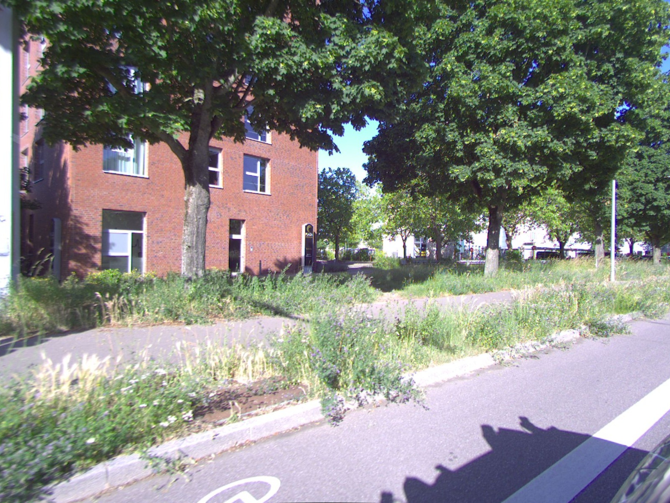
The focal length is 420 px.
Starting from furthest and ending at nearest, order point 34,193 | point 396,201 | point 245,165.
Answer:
point 396,201 > point 245,165 > point 34,193

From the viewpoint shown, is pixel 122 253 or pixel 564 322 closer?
pixel 564 322

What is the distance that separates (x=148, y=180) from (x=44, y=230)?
6003mm

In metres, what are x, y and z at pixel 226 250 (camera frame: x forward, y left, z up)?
(23.19, 6.06, 0.05)

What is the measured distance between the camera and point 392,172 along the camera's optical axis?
61.9 feet

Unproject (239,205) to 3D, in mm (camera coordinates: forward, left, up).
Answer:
(23812, 5473, 2549)

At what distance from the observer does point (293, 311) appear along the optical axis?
767 cm

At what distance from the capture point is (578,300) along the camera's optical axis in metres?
8.08

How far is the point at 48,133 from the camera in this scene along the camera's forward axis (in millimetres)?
7982

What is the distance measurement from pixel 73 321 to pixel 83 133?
4.31 meters

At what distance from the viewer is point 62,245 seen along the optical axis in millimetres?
18320

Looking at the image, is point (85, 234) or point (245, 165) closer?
point (85, 234)

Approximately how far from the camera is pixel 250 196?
79.8 feet

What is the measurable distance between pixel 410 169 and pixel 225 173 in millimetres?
10503

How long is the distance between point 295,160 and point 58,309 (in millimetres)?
21536

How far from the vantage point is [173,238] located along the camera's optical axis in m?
20.8

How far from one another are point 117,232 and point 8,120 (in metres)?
14.1

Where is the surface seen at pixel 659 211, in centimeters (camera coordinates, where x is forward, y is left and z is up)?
(2901, -2242, 263)

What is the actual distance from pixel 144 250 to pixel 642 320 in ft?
63.6

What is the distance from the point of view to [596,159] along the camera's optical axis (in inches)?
554

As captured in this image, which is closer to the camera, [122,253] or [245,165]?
[122,253]

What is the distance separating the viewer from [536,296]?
772 cm

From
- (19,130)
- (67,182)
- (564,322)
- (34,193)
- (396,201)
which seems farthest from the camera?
(396,201)
